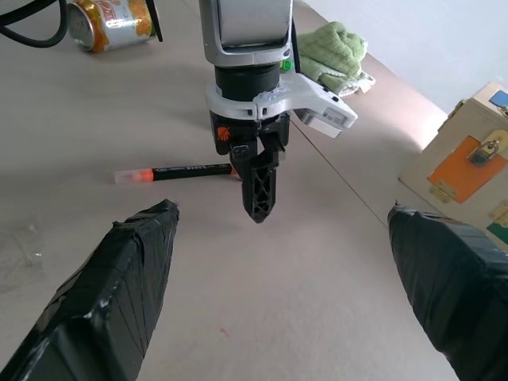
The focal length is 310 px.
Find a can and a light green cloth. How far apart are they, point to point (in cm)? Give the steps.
Can: pixel (103, 25), depth ≈ 35.6 cm
Light green cloth: pixel (332, 51), depth ≈ 48.7 cm
Difference across the image ≈ 29.9 cm
Depth difference = 48.7 - 35.6 = 13.1 cm
Total distance = √(difference across the image² + depth difference²) = √(29.9² + 13.1²) = 32.6 cm
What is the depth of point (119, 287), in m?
0.059
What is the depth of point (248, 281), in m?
0.239
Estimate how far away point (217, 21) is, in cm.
17.8
